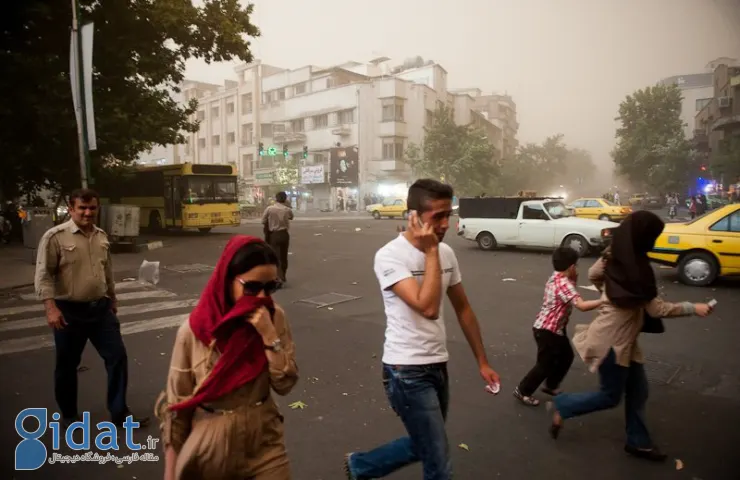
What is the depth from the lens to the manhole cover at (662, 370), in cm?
526.6
